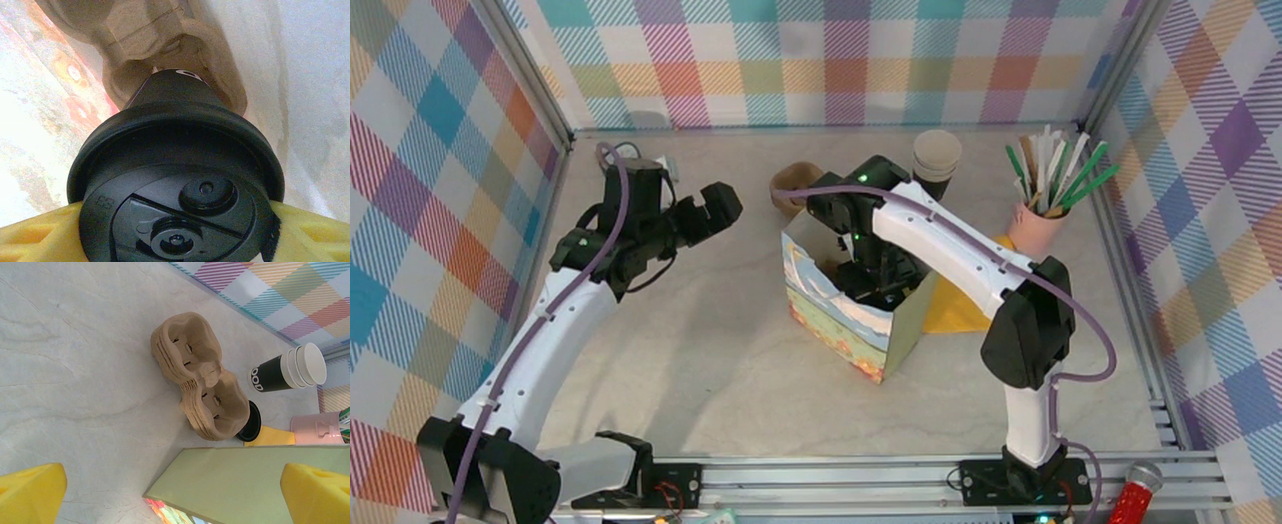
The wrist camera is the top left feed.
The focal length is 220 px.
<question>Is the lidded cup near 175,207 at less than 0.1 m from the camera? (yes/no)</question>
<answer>yes</answer>
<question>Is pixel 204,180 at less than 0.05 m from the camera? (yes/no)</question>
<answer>no</answer>
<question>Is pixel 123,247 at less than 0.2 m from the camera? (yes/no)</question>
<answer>yes</answer>
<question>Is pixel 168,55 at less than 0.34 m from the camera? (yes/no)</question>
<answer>yes</answer>
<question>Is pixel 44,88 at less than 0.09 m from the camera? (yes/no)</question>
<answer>no</answer>
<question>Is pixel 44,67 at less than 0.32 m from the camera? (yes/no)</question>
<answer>yes</answer>
